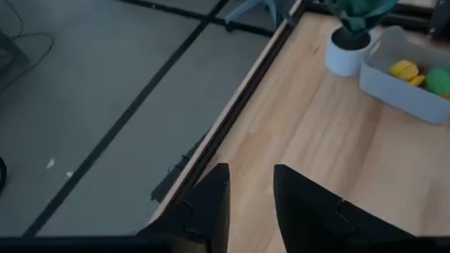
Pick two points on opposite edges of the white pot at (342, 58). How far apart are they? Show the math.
Physical size ≈ 8.0 cm
Edge pixels: (326, 46), (362, 57)
Size in the image = √((362 - 326)² + (57 - 46)²) = 38 px
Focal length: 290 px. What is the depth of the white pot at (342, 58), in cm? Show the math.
Distance = focal length · physical size / size in the image = 290 · 8.0 / 38 = 61.1 cm
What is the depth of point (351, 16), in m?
0.577
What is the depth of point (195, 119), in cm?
181.3
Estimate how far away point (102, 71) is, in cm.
222.2
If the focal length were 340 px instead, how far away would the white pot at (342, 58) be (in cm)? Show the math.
Distance = focal length · physical size / size in the image = 340 · 8.0 / 38 = 71.6 cm
